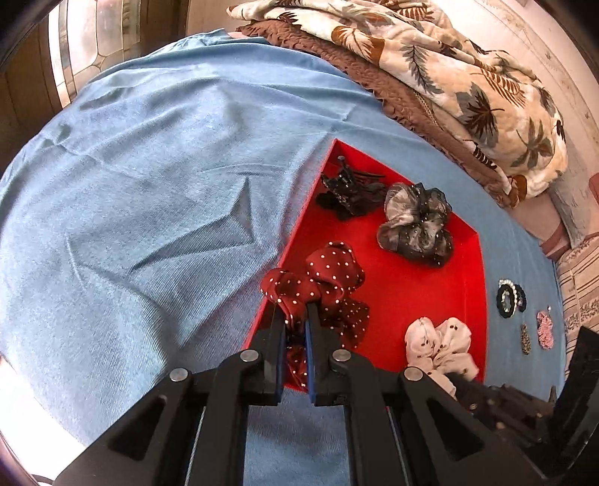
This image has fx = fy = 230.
Q: In this image, is the spot at pixel (347, 220) over 400 millimeters away from the camera?
A: no
Q: Is it the case that the spot at pixel (435, 147) is closer to the camera than the spot at pixel (304, 305)?
A: no
Q: Report the depth difference of the spot at pixel (238, 151) with respect to the spot at pixel (444, 357).
A: around 75 millimeters
Q: How far back from the lens is the spot at pixel (347, 261)?
A: around 140 millimeters
Q: How far is the spot at pixel (435, 147) from the spot at pixel (364, 215)?
A: around 364 millimeters
